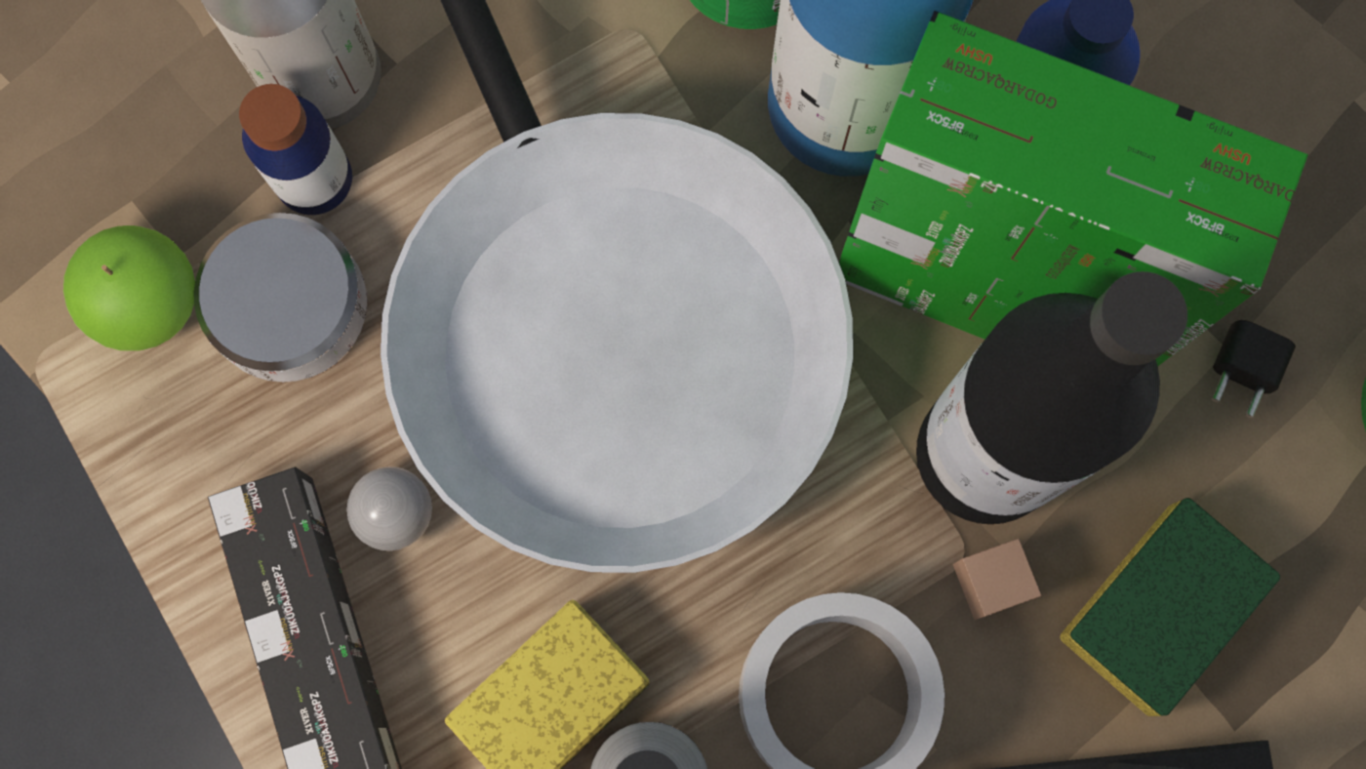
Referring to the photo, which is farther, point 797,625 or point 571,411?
point 571,411

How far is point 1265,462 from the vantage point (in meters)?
0.872

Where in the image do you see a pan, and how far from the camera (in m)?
[612,333], 0.881 m

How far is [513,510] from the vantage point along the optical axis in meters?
0.847

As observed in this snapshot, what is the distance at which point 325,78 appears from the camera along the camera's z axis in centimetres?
84.9

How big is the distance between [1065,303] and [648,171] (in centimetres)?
28.9

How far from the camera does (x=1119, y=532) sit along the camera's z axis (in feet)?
2.837

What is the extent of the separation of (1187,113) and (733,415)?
29.2 cm

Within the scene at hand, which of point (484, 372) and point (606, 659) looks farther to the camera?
point (484, 372)

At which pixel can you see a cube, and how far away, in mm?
(996, 579), 828 mm

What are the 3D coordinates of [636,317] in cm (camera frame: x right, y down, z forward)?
(-2.5, -3.6, 88.2)

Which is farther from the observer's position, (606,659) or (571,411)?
(571,411)

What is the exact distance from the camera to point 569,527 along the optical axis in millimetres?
853

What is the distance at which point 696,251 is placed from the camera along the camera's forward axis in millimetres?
890

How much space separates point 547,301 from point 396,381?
0.097 metres

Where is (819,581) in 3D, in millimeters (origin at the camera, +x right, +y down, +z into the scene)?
(71, 102, 858)

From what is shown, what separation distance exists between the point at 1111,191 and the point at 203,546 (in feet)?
1.615

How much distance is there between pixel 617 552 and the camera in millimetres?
830

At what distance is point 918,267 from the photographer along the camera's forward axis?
0.816 meters
